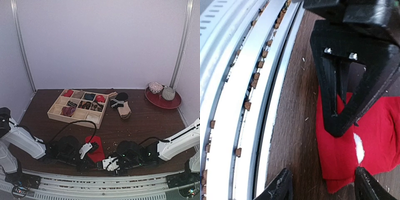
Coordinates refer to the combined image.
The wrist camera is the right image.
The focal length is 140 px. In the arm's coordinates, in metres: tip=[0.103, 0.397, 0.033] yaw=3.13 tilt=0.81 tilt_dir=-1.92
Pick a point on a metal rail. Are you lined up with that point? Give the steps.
Metal rail: at (236, 104)
Going straight down, the gripper lands at: (314, 170)
Gap right in the picture ≈ -0.073 m
Gap up in the picture ≈ 0.054 m
Picture right, in the arm's axes = (cos(yaw), sin(yaw)) = (cos(3.13), sin(3.13)) = (-1.000, 0.012)
Picture up, in the arm's axes = (-sin(yaw), cos(yaw)) = (-0.012, -1.000)
Move = gap right · picture right + gap up · picture up = -0.073 · (-1.000, 0.012) + 0.054 · (-0.012, -1.000) = (0.072, -0.055) m
Goal = tip + move = (0.103, 0.397) + (0.072, -0.055) = (0.175, 0.342) m
Length of the move = √(0.072² + (-0.055)²) = 0.091 m
Lined up (within 0.02 m)? 0.091 ≥ 0.02, so no
